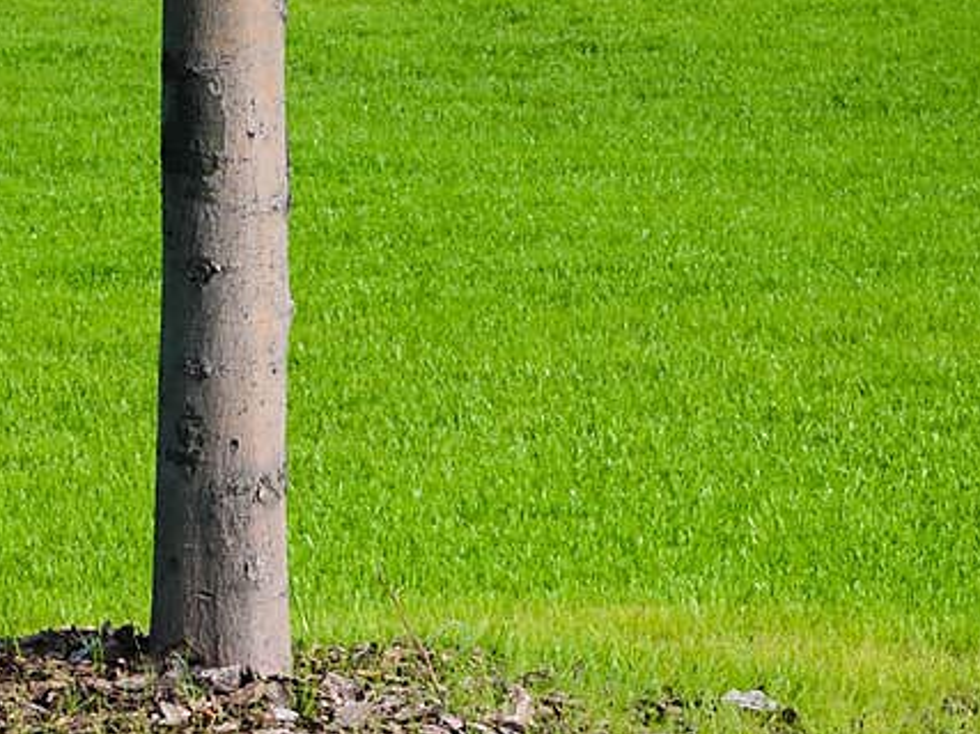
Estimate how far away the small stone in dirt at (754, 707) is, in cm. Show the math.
Edges: (723, 693), (798, 717)
Actual size ~ 21.8 cm
Size in pixels = sqrt((798 - 723)**2 + (717 - 693)**2) = 79 px
Focal length ~ 4380 px
Depth = focal length * actual size / size in pixels = 4380 * 21.8 / 79 = 1208.7 cm
